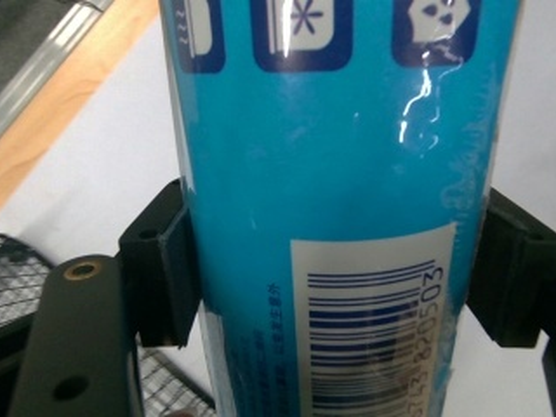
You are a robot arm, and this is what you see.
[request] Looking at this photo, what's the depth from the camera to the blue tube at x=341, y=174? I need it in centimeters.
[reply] About 6 cm.
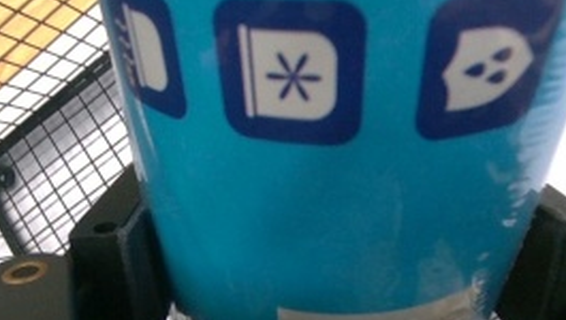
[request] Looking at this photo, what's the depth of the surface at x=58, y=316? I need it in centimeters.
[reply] About 6 cm.
